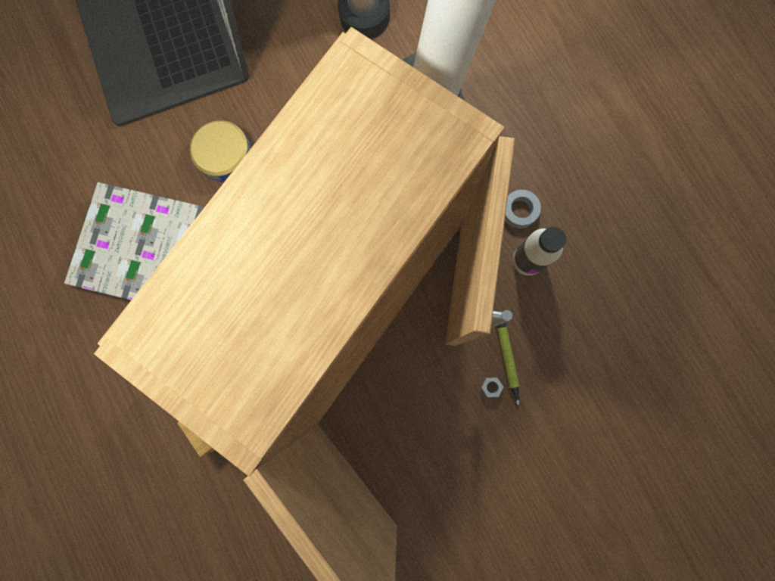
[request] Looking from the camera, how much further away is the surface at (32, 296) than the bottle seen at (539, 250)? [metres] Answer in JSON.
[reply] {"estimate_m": 0.123}
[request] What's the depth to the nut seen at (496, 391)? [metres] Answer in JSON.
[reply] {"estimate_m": 0.712}
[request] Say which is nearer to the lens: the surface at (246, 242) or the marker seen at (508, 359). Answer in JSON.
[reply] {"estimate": "surface at (246, 242)"}
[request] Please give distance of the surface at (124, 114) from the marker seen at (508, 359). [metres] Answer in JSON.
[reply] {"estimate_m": 0.680}
